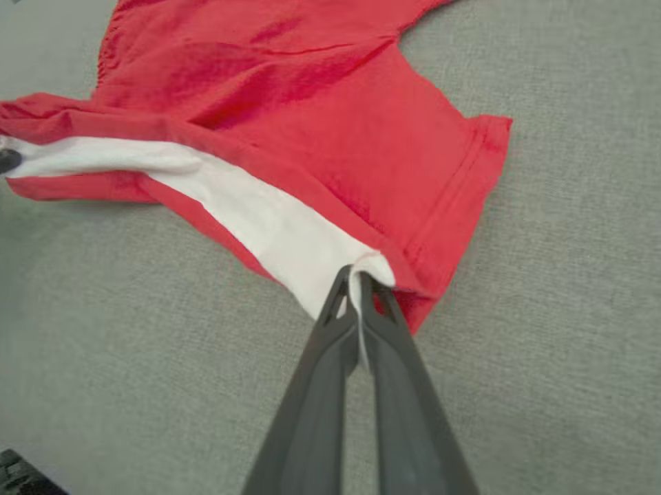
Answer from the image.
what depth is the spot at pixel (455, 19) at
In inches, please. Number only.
8.8
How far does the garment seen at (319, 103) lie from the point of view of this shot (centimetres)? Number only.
21.3
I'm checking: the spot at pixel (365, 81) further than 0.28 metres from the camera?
no
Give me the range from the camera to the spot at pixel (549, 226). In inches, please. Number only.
6.3
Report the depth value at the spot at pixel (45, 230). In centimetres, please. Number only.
25.3
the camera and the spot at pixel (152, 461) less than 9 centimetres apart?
no
